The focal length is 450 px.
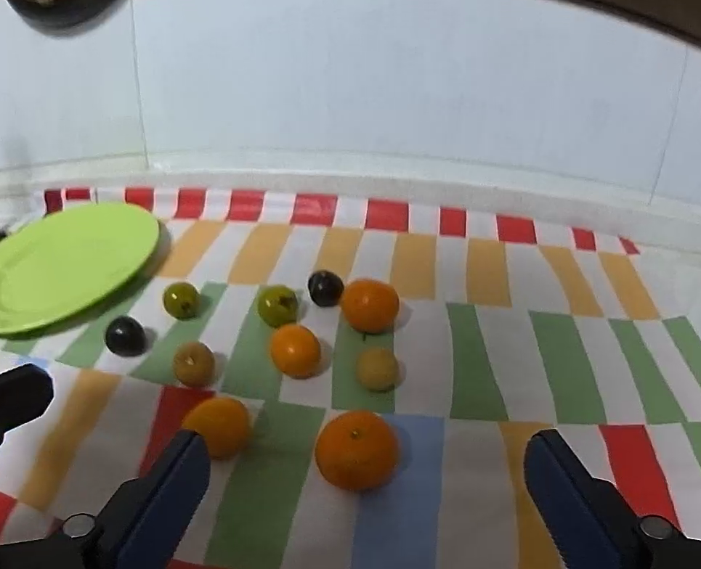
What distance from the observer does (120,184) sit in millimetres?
462

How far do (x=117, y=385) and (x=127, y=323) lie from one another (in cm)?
4.3

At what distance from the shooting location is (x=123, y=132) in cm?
44.4

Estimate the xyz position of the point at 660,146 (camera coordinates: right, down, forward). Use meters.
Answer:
(0.337, -0.158, 0.389)

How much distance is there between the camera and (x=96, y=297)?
303 millimetres

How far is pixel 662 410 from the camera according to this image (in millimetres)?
243

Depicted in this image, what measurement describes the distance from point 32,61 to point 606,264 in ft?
2.252

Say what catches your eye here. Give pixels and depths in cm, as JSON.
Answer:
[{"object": "striped cloth", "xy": [403, 533], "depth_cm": 18.7}, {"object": "green plate", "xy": [63, 264], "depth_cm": 37.0}]

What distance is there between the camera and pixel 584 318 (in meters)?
0.325

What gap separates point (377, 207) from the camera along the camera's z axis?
0.444m

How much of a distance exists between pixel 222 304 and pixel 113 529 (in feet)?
0.887

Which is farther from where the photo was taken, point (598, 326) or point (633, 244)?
point (633, 244)

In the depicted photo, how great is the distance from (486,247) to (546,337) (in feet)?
0.421

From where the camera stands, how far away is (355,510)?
19.8 centimetres

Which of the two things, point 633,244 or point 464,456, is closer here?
point 464,456

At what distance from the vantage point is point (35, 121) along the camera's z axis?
435 mm

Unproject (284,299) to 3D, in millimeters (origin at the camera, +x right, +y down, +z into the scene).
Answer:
(-45, 10, 303)

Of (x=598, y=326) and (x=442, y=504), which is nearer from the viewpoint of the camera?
(x=442, y=504)
